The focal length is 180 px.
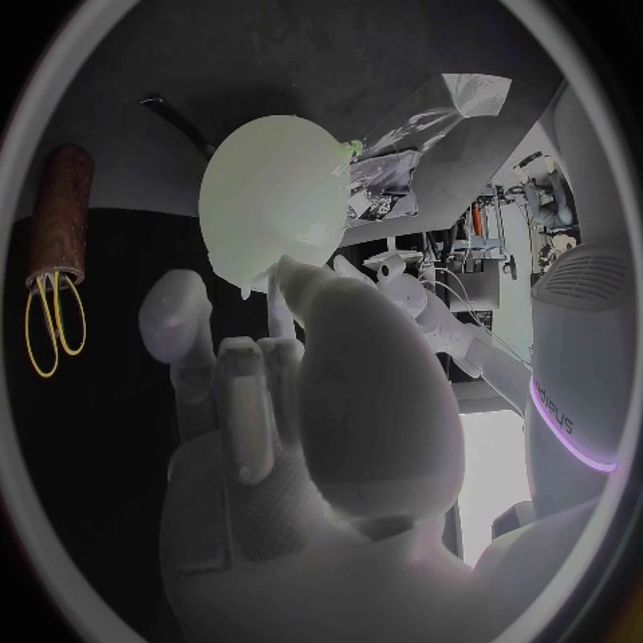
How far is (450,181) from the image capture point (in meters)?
0.274

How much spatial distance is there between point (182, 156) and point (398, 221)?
1.898ft

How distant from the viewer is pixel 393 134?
18.2 cm

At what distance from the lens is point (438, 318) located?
341 millimetres

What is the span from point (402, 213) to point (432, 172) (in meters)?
0.186

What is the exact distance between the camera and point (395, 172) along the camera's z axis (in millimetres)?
257

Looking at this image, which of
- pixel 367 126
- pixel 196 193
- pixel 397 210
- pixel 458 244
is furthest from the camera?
pixel 458 244

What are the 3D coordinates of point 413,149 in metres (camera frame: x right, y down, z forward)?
(0.150, -0.213, 0.208)

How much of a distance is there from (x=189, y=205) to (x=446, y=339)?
58.9 cm

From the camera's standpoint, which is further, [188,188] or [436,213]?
[436,213]

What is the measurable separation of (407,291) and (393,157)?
197 millimetres

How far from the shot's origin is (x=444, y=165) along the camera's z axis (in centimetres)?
23.1

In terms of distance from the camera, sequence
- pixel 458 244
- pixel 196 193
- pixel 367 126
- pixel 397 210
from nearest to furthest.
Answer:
pixel 367 126
pixel 196 193
pixel 397 210
pixel 458 244

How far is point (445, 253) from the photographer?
0.690 meters

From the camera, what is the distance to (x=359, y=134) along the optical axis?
0.613ft

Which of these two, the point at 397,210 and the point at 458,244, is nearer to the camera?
the point at 397,210

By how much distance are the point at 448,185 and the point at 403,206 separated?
126mm

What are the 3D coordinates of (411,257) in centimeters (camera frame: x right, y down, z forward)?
(79.2, -41.8, 134.1)

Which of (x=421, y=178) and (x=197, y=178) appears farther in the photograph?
(x=421, y=178)

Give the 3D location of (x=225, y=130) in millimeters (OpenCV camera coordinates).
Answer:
(-107, -180, 151)

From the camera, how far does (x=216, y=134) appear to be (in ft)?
0.495

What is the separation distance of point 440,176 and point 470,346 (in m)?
0.361

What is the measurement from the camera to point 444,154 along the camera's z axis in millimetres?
205
